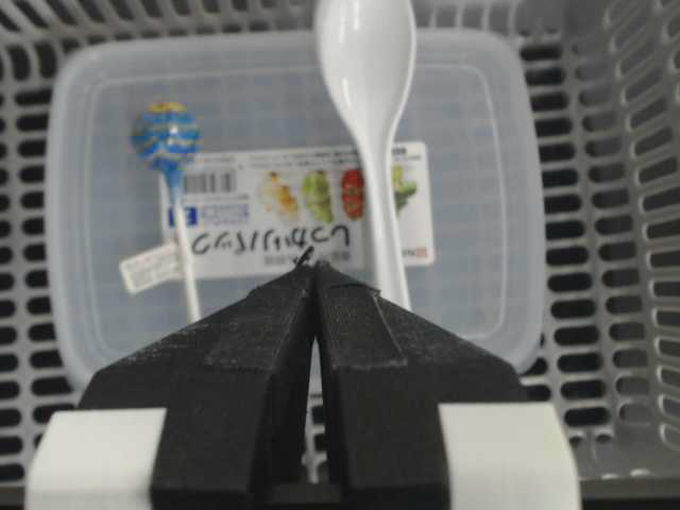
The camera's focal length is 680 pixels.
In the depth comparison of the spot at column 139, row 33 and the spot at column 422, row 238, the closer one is the spot at column 422, row 238.
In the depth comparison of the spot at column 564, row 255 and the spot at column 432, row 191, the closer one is the spot at column 432, row 191.
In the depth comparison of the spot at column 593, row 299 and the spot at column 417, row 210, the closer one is the spot at column 417, row 210.
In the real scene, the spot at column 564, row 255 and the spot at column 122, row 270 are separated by 8.9 inches, point to point.
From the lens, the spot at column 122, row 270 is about 11.0 inches away.
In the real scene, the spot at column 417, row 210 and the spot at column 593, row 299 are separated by 4.9 inches, point to point.
